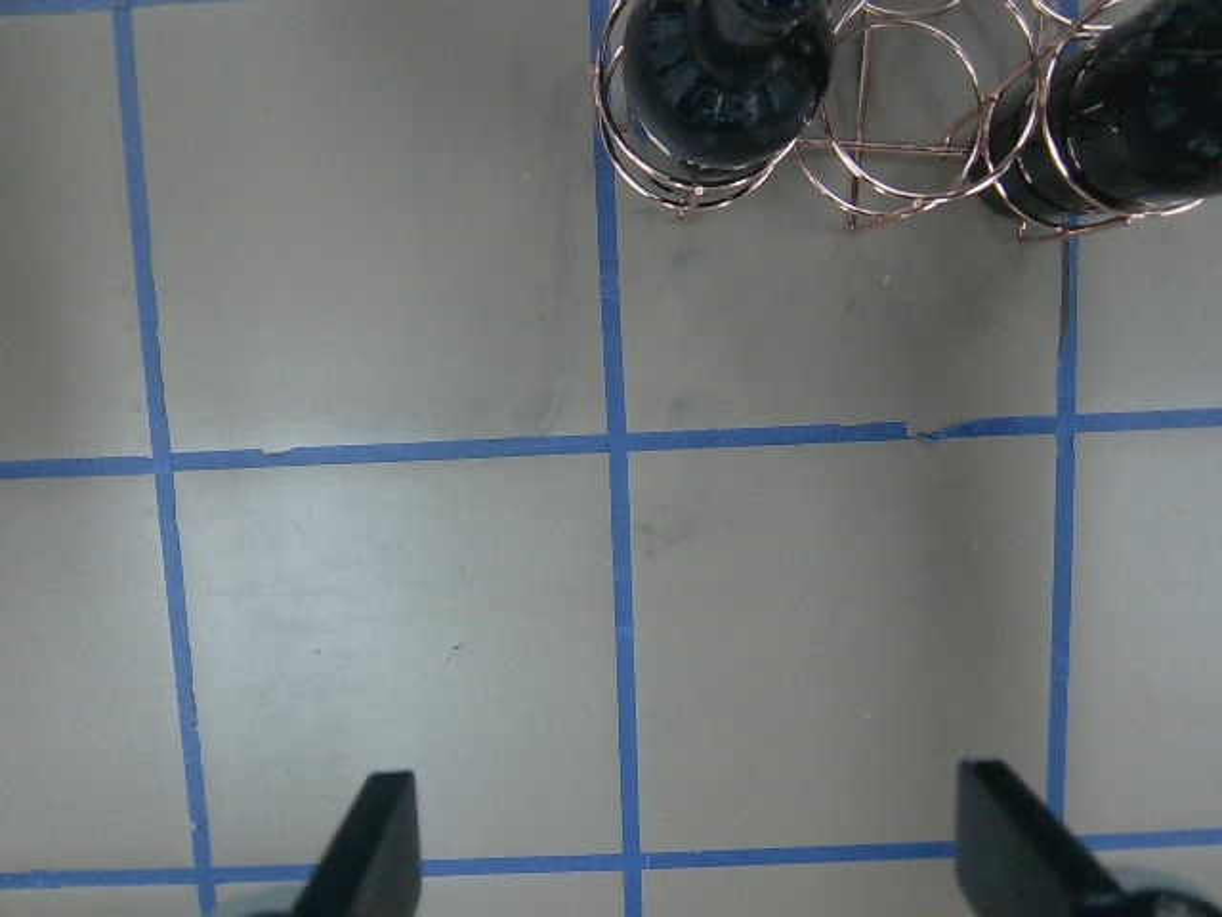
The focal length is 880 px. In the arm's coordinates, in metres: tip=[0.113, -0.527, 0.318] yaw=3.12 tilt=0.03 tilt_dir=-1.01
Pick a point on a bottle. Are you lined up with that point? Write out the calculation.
Bottle: pixel (722, 75)
Going straight down, the gripper lands at: (650, 528)
Gap right in the picture ~ 0.021 m
Gap up in the picture ~ 0.171 m
Picture right, in the arm's axes = (cos(yaw), sin(yaw)) = (cos(3.12), sin(3.12)) = (-1.000, 0.022)
Picture up, in the arm's axes = (-sin(yaw), cos(yaw)) = (-0.022, -1.000)
Move = gap right * picture right + gap up * picture up = 0.021 * (-1.000, 0.022) + 0.171 * (-0.022, -1.000) = (-0.025, -0.171) m
New position = tip + move = (0.113, -0.527) + (-0.025, -0.171) = (0.088, -0.698) m
Length of the move = sqrt((-0.025)**2 + (-0.171)**2) = 0.173 m
Lined up (within 0.02 m)? 0.173 >= 0.02, so no
